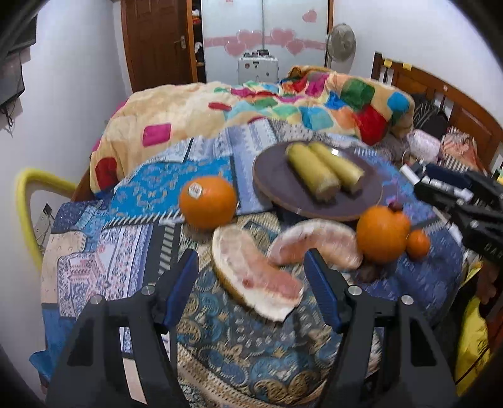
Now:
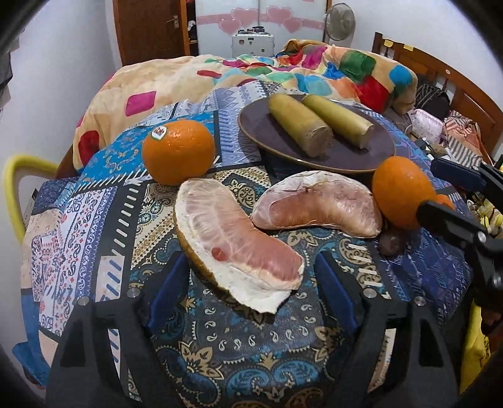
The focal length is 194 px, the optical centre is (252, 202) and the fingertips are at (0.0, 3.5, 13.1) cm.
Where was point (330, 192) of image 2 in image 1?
[323, 237]
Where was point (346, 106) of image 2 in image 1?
[345, 151]
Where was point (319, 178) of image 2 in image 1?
[316, 226]
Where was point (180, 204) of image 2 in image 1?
[216, 248]
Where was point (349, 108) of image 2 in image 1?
[346, 153]
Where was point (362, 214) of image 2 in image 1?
[346, 252]
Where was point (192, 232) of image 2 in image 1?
[227, 269]
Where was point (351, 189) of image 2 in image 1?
[339, 234]
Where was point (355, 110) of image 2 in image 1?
[351, 153]
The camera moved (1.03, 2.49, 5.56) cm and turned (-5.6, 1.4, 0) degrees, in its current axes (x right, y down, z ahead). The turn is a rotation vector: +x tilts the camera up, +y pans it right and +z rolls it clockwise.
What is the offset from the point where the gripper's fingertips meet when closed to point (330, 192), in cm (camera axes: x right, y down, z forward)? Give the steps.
In image 1: (323, 237)
Lens distortion: too large to triangulate
Estimated depth ≈ 13.5 cm
Right of the camera ≈ 5.8 cm
Down from the camera ≈ -0.8 cm
From the fingertips = (right, down, depth) - fingertips = (5.8, -0.8, 13.5) - (0.0, 3.5, 13.1) = (5.8, -4.3, 0.4) cm
Would the fingertips close on that exact spot? no
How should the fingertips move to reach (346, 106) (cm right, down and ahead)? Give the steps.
In image 1: (345, 151)
Lens distortion: too large to triangulate
Estimated depth ≈ 24.6 cm
Right of the camera ≈ 14.6 cm
Down from the camera ≈ -14.7 cm
From the fingertips = (right, down, depth) - fingertips = (14.6, -14.7, 24.6) - (0.0, 3.5, 13.1) = (14.6, -18.2, 11.5) cm
Would the fingertips close on that exact spot? no
